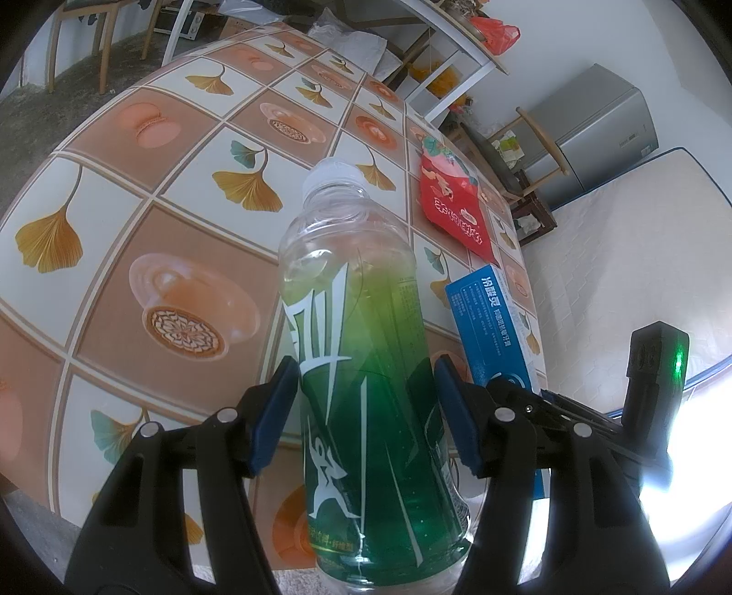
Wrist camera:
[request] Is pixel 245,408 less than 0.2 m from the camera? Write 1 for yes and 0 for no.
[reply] 1
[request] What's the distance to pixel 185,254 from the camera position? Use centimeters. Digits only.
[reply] 11.9
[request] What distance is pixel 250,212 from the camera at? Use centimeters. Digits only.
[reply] 15.5
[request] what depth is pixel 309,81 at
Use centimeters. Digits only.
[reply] 27.7
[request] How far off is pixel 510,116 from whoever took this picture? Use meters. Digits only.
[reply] 1.811
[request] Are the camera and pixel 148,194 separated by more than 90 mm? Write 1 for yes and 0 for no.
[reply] 1
